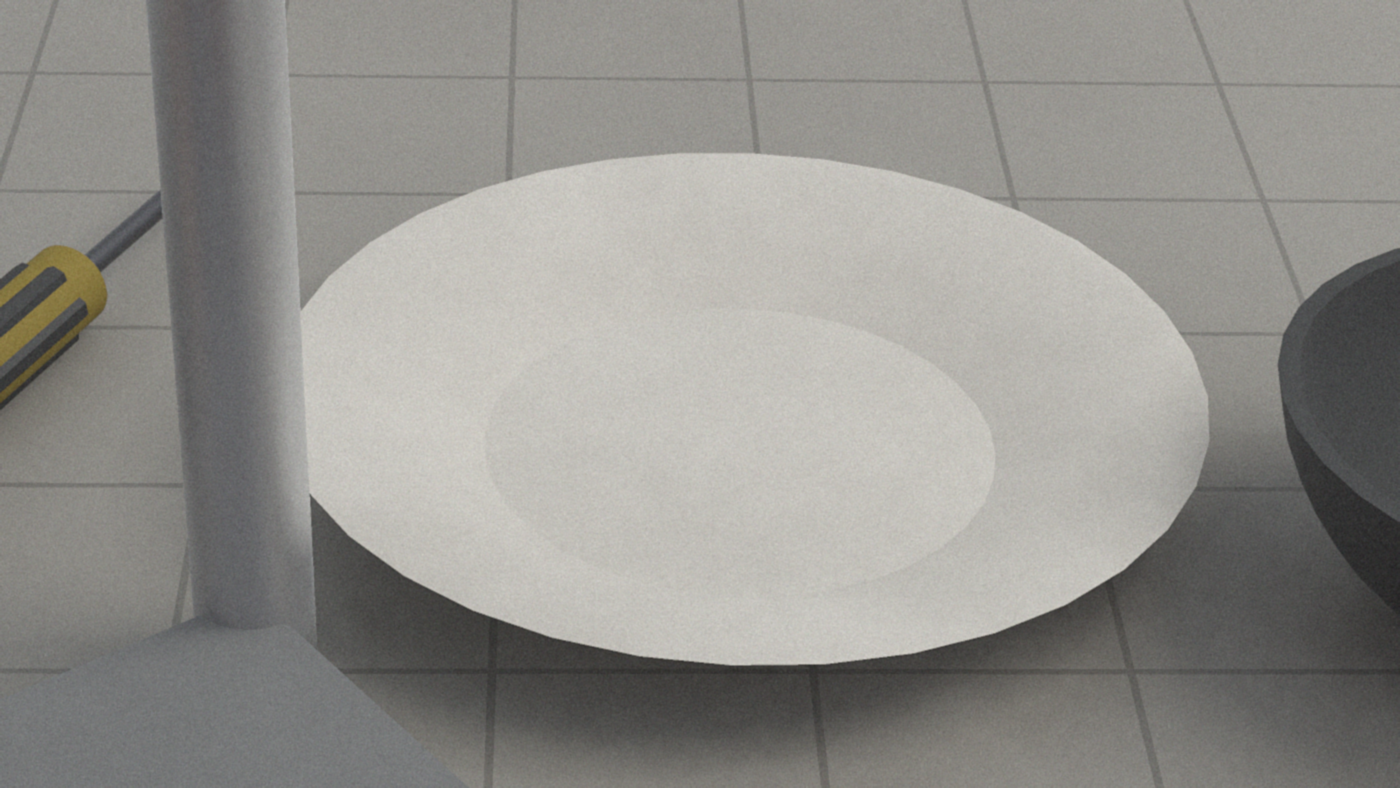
the plate located at <746, 409> distance to camera - 48.0 cm
distance the plate located at <746, 409> to the spot at pixel <473, 503> - 5.3 cm
distance between the spot at pixel <691, 355> and the spot at pixel <130, 24> - 16.5 cm
larger camera distance the spot at pixel <276, 770> or the spot at pixel <437, 300> - the spot at pixel <437, 300>
which farther the spot at pixel <1322, 269> vs the spot at pixel <26, 597> - the spot at pixel <1322, 269>
deeper of the spot at pixel <130, 24> and the spot at pixel <473, 503> - the spot at pixel <130, 24>
